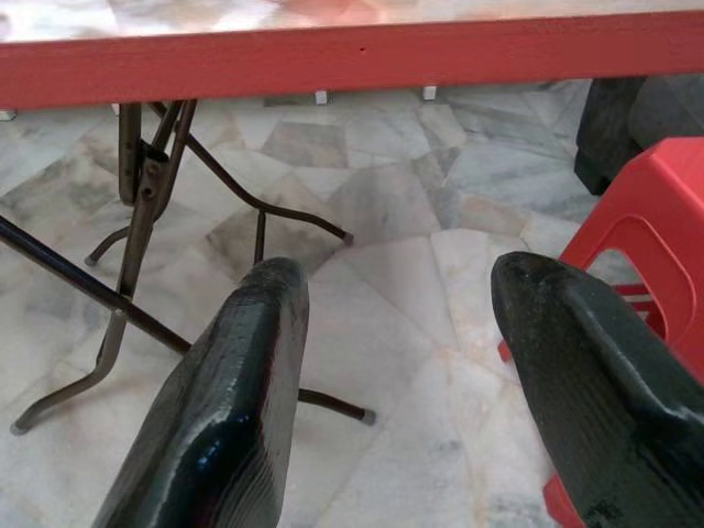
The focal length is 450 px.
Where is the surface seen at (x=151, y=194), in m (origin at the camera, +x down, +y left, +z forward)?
(-0.075, 0.234, 0.512)

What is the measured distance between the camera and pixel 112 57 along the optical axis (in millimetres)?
137

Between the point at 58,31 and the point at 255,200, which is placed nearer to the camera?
the point at 58,31

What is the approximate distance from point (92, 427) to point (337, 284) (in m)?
0.563

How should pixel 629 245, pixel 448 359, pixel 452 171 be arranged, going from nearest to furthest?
pixel 629 245 → pixel 448 359 → pixel 452 171

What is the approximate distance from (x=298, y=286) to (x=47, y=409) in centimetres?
99.5

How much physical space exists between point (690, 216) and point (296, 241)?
85.6 centimetres

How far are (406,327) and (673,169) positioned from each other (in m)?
0.577

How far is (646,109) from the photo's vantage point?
94.5cm

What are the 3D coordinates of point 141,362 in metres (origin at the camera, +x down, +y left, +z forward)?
(0.215, 0.436, 0.907)

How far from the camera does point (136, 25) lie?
0.138 meters

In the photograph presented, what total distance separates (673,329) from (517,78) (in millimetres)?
458

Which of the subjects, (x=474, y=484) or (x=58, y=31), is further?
(x=474, y=484)

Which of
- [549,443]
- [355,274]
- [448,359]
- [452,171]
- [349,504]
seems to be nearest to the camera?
[549,443]

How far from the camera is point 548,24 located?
13.8 centimetres

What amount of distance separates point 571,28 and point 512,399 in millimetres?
814

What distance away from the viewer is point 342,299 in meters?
1.012

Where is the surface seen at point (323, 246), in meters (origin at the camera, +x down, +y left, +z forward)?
(-0.029, 0.074, 1.140)

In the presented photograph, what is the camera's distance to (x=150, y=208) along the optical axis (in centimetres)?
52.1

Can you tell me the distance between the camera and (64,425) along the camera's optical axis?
822mm

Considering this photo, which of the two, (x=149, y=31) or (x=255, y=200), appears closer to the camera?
(x=149, y=31)

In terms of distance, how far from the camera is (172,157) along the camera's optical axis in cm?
56.4

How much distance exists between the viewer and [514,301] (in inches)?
3.48
